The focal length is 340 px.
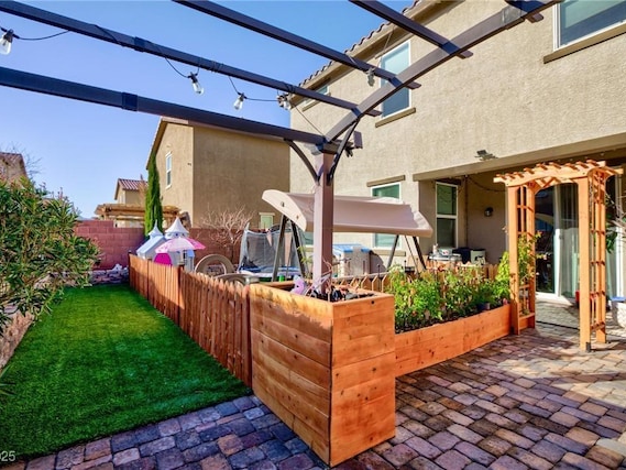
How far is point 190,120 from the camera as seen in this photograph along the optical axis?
10.2ft

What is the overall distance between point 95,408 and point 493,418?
147 inches

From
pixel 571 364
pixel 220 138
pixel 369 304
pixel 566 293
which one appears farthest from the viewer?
pixel 220 138

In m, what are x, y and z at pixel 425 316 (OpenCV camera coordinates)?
(1.49, 1.09, 4.53)

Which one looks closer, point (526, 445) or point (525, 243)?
point (526, 445)

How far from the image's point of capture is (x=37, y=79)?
2.45 m

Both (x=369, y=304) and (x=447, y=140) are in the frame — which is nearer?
(x=369, y=304)

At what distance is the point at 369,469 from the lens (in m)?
2.47

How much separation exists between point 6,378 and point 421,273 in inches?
212

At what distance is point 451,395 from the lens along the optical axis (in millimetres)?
3531

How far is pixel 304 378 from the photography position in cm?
275

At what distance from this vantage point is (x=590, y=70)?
5.55 meters

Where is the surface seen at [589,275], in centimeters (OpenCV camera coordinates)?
(389, 57, 483)

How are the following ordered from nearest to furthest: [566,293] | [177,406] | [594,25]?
[177,406] → [594,25] → [566,293]

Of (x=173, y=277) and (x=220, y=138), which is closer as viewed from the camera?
(x=173, y=277)

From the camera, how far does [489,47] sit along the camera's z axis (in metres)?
6.96

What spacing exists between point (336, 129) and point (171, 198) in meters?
15.7

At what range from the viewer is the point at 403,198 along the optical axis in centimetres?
855

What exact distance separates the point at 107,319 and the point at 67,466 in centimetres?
470

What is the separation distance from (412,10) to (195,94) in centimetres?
643

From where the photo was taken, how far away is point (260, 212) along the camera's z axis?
16.1 m

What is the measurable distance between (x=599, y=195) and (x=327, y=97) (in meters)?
4.61

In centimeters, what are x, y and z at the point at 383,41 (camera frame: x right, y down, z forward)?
(179, -494, 863)
